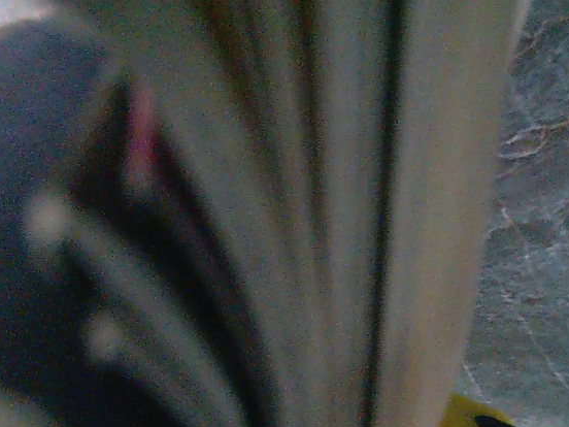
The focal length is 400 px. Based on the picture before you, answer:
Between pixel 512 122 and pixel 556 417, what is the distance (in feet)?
0.20

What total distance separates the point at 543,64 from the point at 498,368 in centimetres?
6.3

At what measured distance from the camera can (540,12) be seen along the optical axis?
0.205ft

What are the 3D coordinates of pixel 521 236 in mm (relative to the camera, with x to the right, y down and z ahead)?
(45, 4, 75)

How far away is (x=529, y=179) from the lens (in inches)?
2.80

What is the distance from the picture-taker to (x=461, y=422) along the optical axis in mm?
60

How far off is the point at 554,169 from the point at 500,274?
2.4cm

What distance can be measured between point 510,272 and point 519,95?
0.03 metres

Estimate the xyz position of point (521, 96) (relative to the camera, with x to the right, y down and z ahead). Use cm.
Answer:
(4.1, -2.0, 6.8)

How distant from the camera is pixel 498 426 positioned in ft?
0.20

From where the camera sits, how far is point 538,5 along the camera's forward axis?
0.06 meters

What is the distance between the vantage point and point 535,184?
7.0 cm

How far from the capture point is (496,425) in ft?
0.20

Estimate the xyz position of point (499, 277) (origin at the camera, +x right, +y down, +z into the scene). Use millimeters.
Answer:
(44, 13, 80)

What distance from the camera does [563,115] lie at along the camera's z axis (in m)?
0.07

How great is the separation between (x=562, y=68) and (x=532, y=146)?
0.01 metres

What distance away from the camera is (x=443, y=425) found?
0.06 meters
